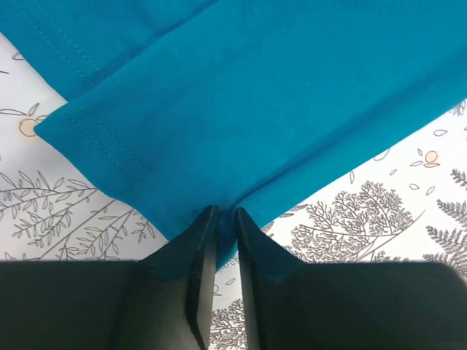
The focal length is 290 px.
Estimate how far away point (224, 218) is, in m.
0.15
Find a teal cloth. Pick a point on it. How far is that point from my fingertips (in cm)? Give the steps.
Where the fingertips would meet: pixel (225, 212), depth ≈ 14.9 cm
Teal cloth: pixel (228, 103), depth ≈ 13.6 cm
Ahead = object depth - fingertip depth = 13.6 - 14.9 = -1.3 cm
Right of the fingertips ≈ 0.1 cm
Down from the fingertips ≈ -5.3 cm
Total distance = √(ahead² + right² + down²) = √((-1.3)² + 0.1² + (-5.3)²) = 5.5 cm
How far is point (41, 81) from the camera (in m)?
0.12
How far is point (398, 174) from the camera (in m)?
0.16
